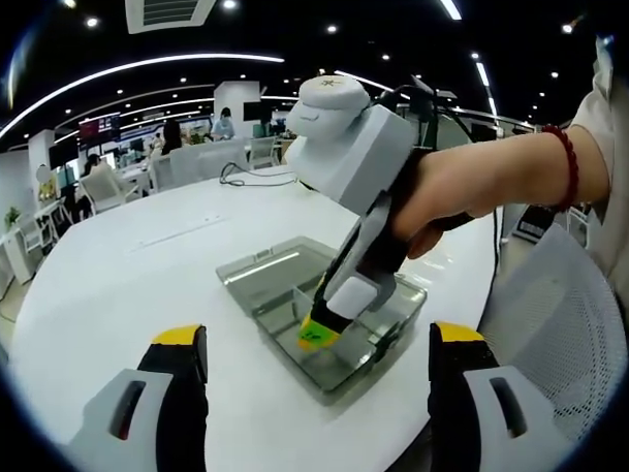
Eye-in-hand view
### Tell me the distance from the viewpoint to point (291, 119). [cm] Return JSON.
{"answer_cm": 10.6}

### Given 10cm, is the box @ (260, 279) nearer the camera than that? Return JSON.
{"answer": false}

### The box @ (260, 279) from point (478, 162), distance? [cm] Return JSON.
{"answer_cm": 26.9}

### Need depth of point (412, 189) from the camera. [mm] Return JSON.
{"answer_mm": 121}

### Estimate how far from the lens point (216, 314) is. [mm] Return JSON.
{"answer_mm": 252}

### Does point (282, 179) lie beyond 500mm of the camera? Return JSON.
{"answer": true}

